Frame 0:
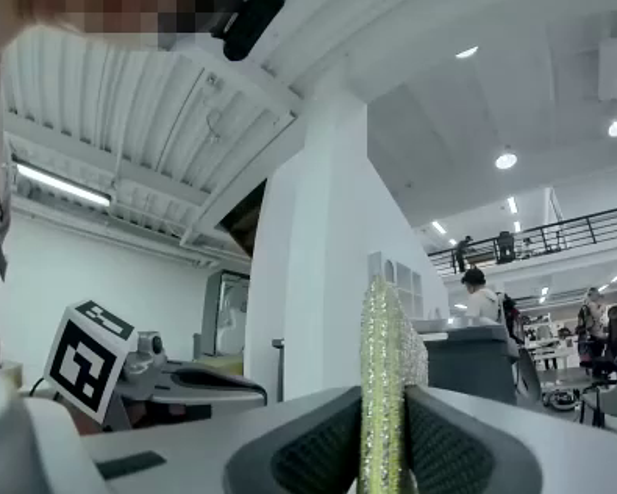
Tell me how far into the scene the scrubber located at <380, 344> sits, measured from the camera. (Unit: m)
0.09

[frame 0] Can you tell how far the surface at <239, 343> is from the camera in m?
2.28

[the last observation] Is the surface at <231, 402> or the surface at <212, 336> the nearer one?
surface at <231, 402>

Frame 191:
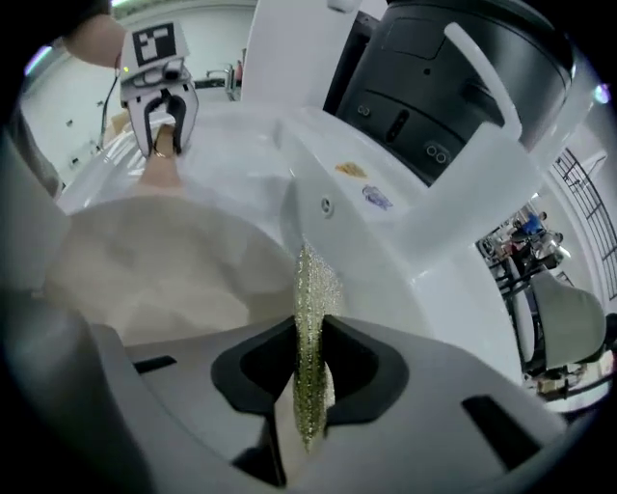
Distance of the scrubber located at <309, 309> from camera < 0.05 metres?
Nope

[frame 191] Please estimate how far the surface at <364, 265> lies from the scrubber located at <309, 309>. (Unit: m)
0.07

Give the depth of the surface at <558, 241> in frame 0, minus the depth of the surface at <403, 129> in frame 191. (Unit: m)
3.38

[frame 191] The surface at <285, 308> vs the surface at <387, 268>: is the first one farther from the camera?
Yep

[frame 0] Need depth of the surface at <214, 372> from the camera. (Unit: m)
0.24

